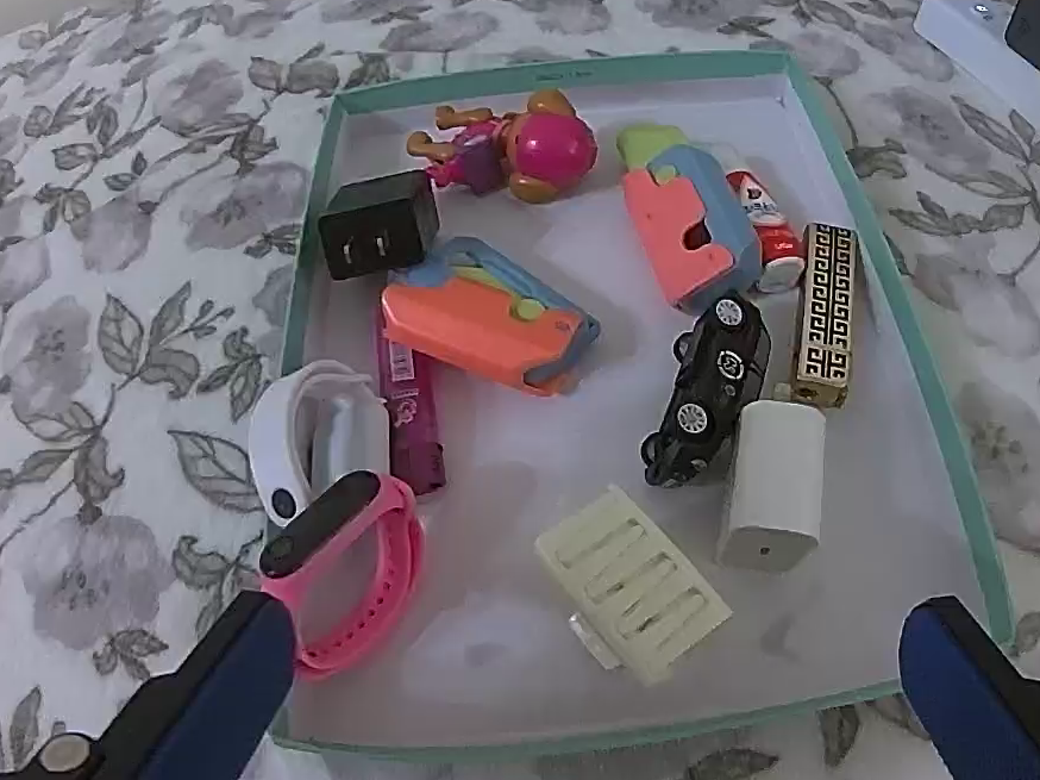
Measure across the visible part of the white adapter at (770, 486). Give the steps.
Real size: about 2.8 cm
Edge pixels: (731, 479), (822, 495)
Size in the image = sqrt((822 - 731)^2 + (495 - 479)^2) = 92 px
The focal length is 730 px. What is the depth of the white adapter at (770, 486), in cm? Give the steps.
Distance = focal length * real size / size in the image = 730 * 2.8 / 92 = 22.2 cm
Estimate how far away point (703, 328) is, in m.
0.25
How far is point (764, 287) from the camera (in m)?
0.28
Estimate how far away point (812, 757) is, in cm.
20.3
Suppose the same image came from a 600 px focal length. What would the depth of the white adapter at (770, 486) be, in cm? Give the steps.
Distance = focal length * real size / size in the image = 600 * 2.8 / 92 = 18.3 cm
